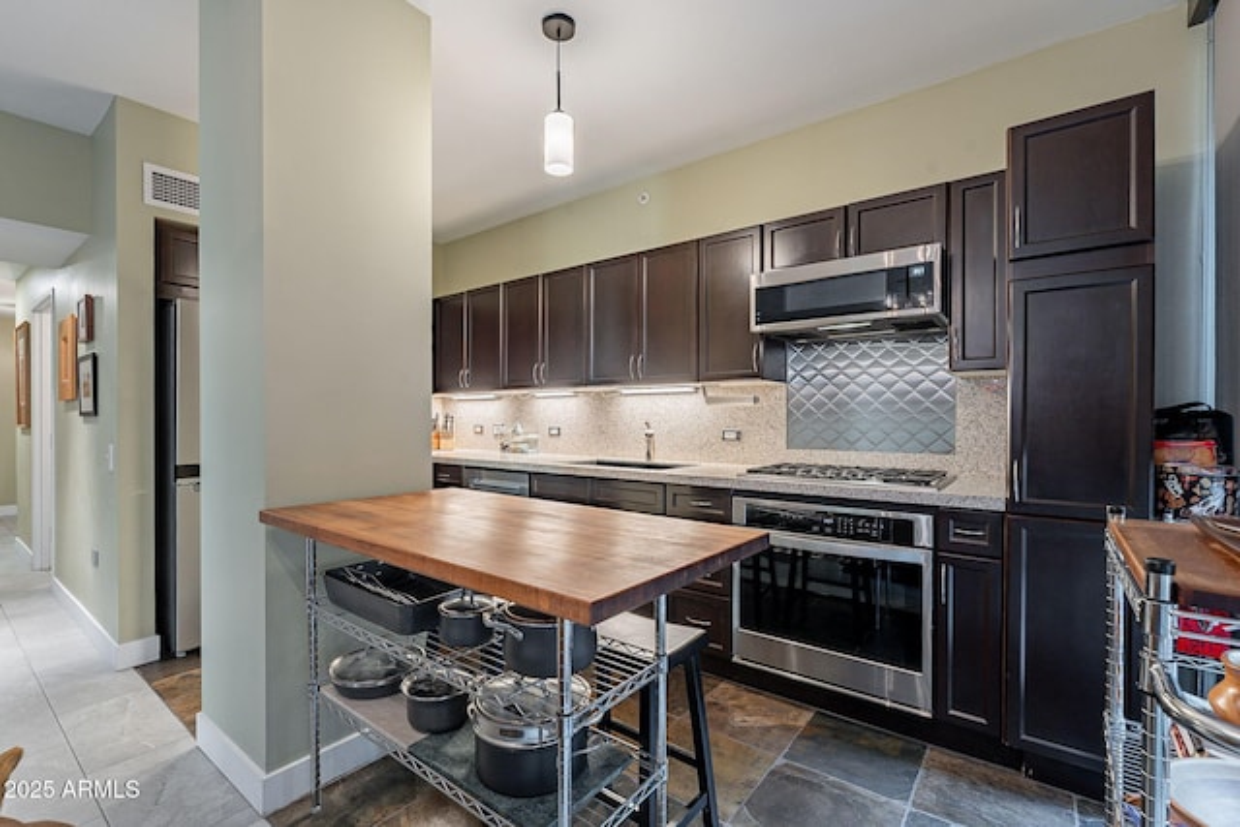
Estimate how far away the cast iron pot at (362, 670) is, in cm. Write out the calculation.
Edge pixels: (328, 672), (405, 672)
Physical span ≈ 24.5 cm
Apparent span = 405 - 328 = 77 px
Focal length ≈ 580 px
Distance from the camera = focal length * physical span / apparent span = 580 * 24.5 / 77 = 184.5 cm
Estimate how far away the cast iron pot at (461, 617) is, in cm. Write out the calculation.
Edge pixels: (464, 592), (464, 648)
Physical span ≈ 14.8 cm
Apparent span = 648 - 592 = 56 px
Distance from the camera = focal length * physical span / apparent span = 580 * 14.8 / 56 = 153.3 cm
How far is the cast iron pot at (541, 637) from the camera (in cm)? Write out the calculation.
Edge pixels: (489, 622), (595, 655)
Physical span ≈ 23.6 cm
Apparent span = sqrt((595 - 489)^2 + (655 - 622)^2) = 111 px
Distance from the camera = focal length * physical span / apparent span = 580 * 23.6 / 111 = 123.3 cm
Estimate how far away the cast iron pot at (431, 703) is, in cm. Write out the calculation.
Edge pixels: (405, 702), (469, 702)
Physical span ≈ 17.8 cm
Apparent span = 469 - 405 = 64 px
Distance from the camera = focal length * physical span / apparent span = 580 * 17.8 / 64 = 161.3 cm
